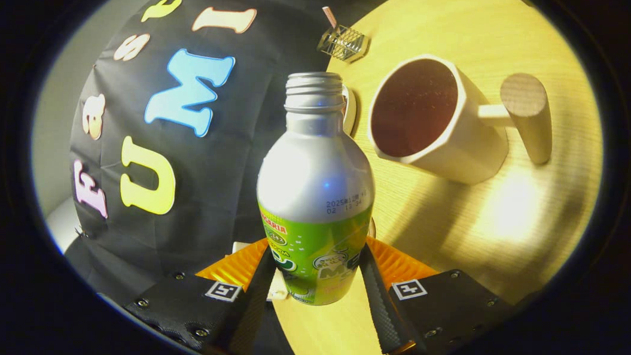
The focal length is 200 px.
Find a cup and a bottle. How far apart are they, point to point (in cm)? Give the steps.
Cup: at (465, 124), depth ≈ 6.8 cm
Bottle: at (316, 194), depth ≈ 8.0 cm
Offset across the image ≈ 7.5 cm
Depth offset = 8.0 - 6.8 = 1.2 cm
Distance = sqrt(offset across the image^2 + depth offset^2) = sqrt(7.5^2 + 1.2^2) = 7.6 cm
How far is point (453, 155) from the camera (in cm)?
8.2
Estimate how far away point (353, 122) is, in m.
0.372
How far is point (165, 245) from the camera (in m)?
0.550
